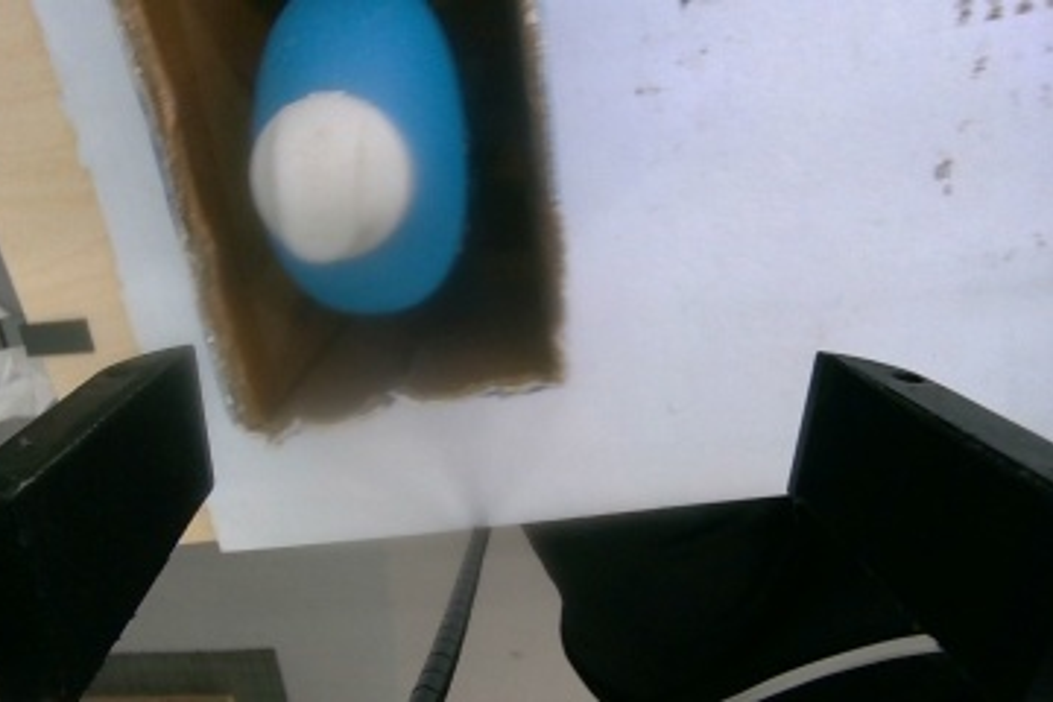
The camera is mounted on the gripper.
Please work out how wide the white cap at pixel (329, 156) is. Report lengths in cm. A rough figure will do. roughly 3 cm
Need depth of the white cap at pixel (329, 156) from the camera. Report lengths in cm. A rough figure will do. roughly 12 cm
